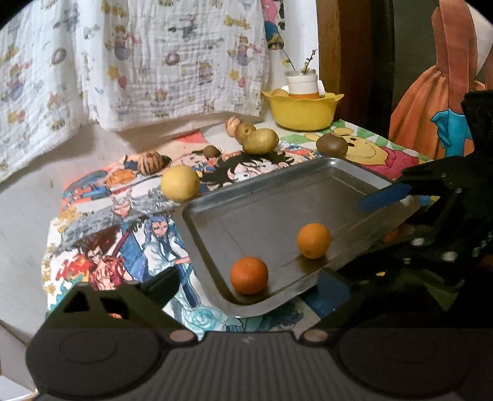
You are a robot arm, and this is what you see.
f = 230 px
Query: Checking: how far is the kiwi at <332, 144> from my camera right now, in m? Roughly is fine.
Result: Approximately 0.41 m.
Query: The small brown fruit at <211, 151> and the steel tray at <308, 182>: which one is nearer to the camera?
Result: Looks like the steel tray.
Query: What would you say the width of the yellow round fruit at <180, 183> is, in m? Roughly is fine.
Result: Just about 0.06 m.
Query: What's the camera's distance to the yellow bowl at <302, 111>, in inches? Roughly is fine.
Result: 20 in from the camera.
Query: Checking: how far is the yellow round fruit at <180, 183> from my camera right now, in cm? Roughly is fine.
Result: 31 cm, roughly.
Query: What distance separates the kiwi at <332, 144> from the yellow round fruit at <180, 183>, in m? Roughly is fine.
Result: 0.29 m
